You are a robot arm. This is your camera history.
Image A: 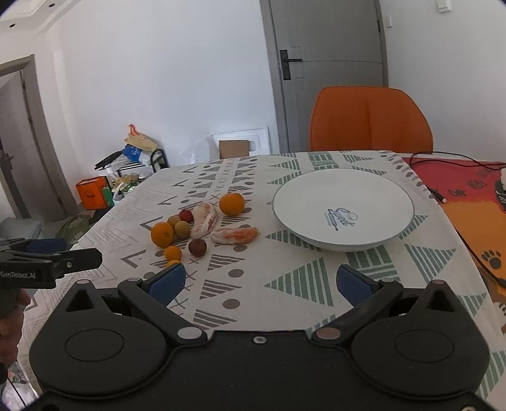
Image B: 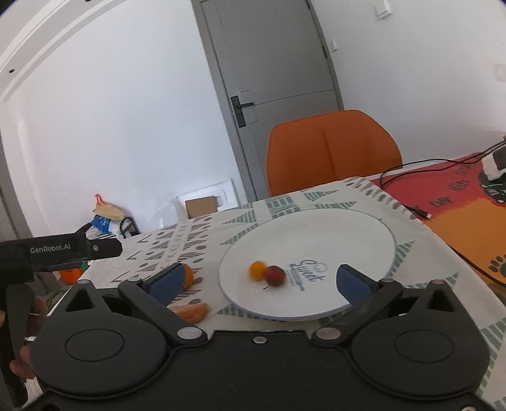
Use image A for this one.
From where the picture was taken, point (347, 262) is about 26.9 centimeters away.
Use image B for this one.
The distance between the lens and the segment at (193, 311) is 24.1 centimeters.
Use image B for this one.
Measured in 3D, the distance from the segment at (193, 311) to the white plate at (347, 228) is 22.1 centimeters.
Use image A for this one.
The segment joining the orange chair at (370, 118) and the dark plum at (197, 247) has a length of 76.9 centimeters.
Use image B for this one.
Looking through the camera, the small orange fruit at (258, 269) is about 27.3 centimeters away.
